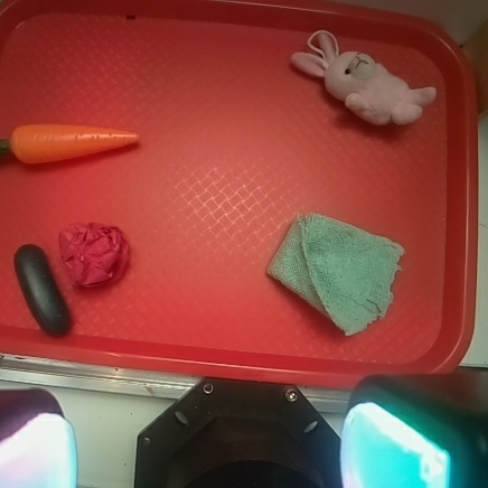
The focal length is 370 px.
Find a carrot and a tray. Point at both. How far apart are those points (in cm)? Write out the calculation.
Carrot: pixel (69, 142), depth ~ 27.4 cm
Tray: pixel (215, 347), depth ~ 28.1 cm
Offset in the image plane ~ 18.9 cm
Depth offset = 28.1 - 27.4 = 0.7 cm
Total distance = sqrt(offset in the image plane**2 + depth offset**2) = sqrt(18.9**2 + 0.7**2) = 18.9 cm
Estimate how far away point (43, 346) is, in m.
0.275
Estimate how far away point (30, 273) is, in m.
0.270
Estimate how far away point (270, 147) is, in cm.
29.1
